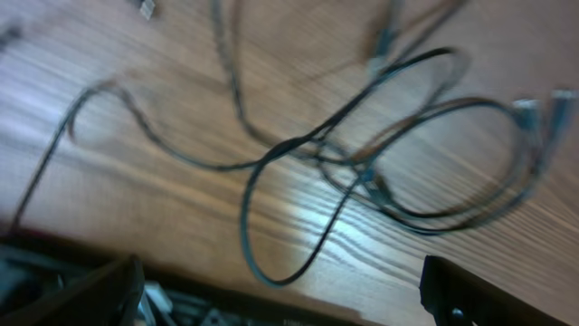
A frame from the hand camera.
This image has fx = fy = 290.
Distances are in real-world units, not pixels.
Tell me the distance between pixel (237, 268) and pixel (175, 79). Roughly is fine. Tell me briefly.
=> From pixel (237, 268) to pixel (175, 79) it is 186 mm.
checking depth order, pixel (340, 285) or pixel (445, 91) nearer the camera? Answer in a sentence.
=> Looking at pixel (340, 285) and pixel (445, 91), what sits nearer the lens is pixel (445, 91).
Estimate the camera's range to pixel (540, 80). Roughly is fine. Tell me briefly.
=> Along the camera's viewing axis, pixel (540, 80) is 220 mm out.
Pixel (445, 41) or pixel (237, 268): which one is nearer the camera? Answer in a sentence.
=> Of pixel (237, 268) and pixel (445, 41), the one nearer the lens is pixel (445, 41).
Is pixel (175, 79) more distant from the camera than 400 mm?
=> No
